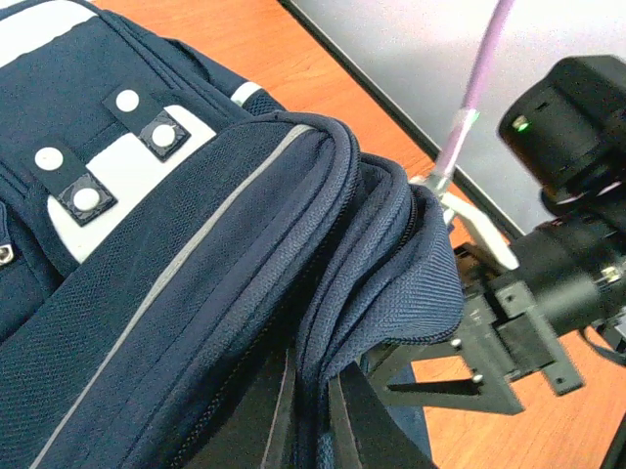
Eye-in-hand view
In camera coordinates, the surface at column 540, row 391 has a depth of 14.3 in.
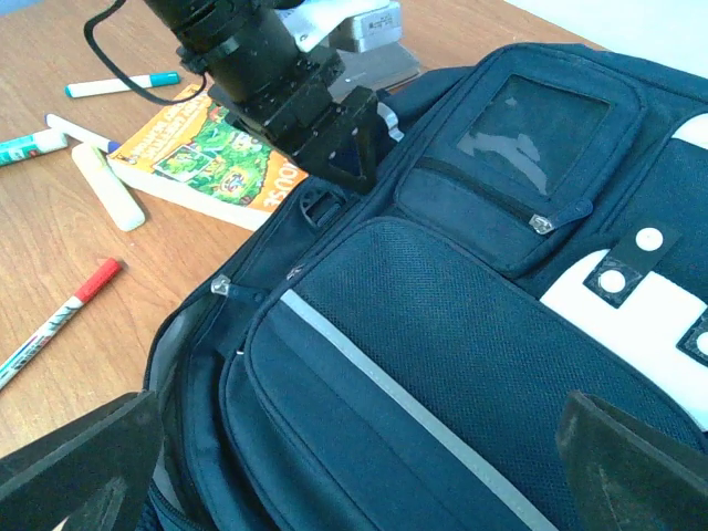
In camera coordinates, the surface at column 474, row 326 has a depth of 10.3 in.
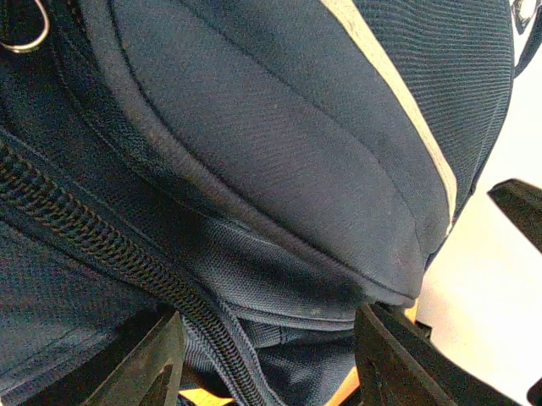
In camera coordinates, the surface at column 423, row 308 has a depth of 22.4 in.
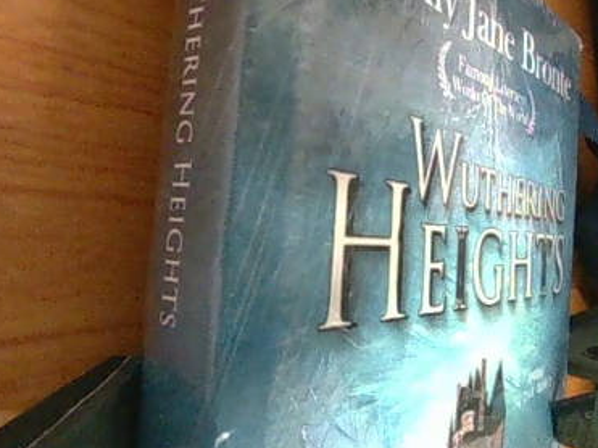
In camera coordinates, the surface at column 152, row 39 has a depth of 4.0 in.
